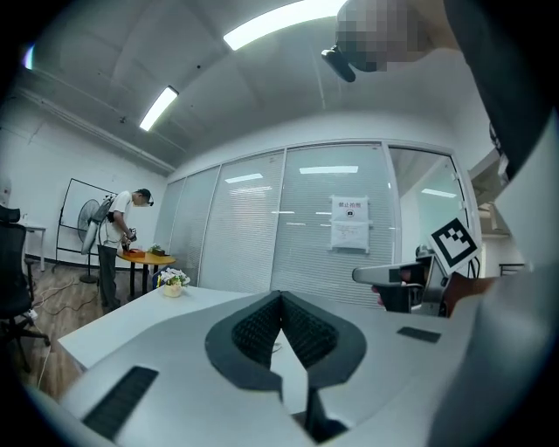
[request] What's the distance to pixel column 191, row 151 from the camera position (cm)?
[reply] 270 centimetres
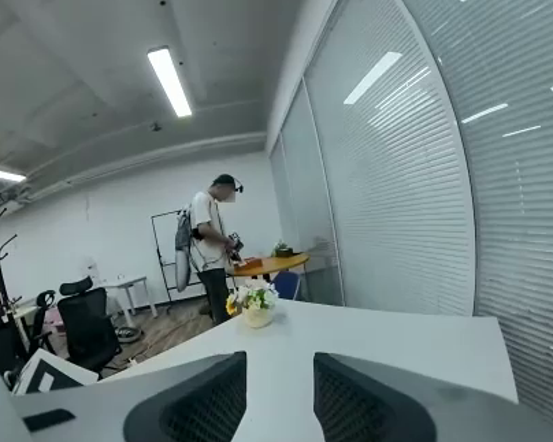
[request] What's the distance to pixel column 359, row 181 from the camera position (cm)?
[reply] 123 centimetres
